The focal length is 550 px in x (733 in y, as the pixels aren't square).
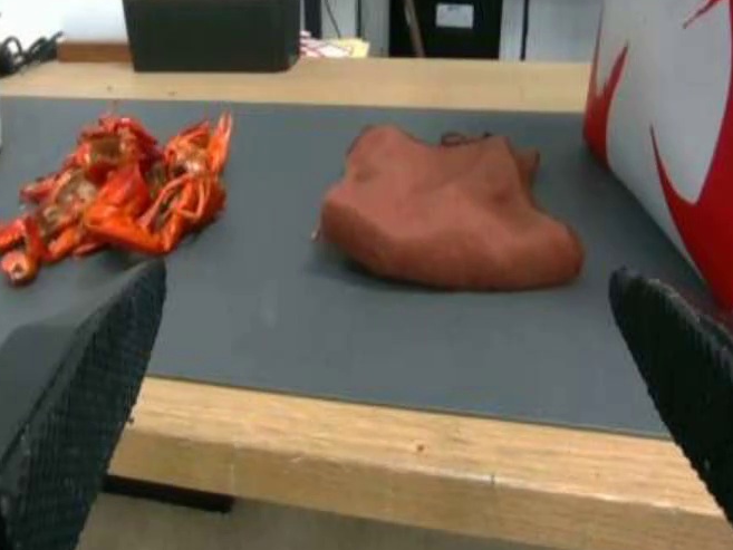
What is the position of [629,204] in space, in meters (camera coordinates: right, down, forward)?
(0.183, -0.037, 0.385)

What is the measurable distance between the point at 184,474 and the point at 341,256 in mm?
143

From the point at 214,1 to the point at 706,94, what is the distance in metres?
0.613

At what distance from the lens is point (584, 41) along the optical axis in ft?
8.560

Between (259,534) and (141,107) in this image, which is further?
(259,534)

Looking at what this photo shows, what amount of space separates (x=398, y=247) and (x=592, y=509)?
0.134 metres

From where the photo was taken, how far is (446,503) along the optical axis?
202 millimetres

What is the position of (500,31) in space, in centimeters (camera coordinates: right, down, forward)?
(63.7, -87.6, 260.3)

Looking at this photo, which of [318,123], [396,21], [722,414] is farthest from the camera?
[396,21]

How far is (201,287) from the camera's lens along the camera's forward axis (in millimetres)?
300

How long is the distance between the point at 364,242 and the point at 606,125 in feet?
0.727

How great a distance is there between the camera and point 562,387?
237mm

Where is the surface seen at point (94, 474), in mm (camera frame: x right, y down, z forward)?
(-46, 25, 89)

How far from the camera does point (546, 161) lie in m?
0.456

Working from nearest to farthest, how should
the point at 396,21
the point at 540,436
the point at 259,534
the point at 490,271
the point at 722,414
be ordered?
1. the point at 722,414
2. the point at 540,436
3. the point at 490,271
4. the point at 259,534
5. the point at 396,21

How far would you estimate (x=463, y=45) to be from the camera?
8.658 feet

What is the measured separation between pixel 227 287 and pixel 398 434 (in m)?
0.131

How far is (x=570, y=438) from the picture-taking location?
0.215 m

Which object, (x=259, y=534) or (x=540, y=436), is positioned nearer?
(x=540, y=436)

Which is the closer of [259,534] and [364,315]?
[364,315]

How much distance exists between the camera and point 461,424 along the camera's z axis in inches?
8.68

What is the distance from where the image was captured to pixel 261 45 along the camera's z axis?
73.4 cm

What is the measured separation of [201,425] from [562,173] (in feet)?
1.082
